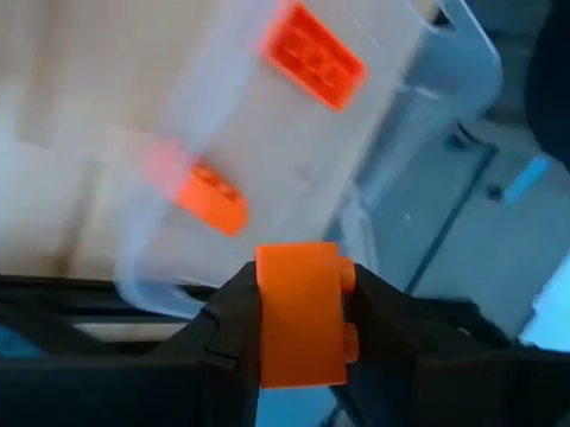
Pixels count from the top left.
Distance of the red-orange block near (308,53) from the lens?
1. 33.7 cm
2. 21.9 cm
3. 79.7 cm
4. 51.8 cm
2. 21.9 cm
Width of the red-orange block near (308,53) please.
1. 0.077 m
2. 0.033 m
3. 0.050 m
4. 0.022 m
2. 0.033 m
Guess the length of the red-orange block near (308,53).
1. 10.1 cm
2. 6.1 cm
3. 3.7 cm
2. 6.1 cm
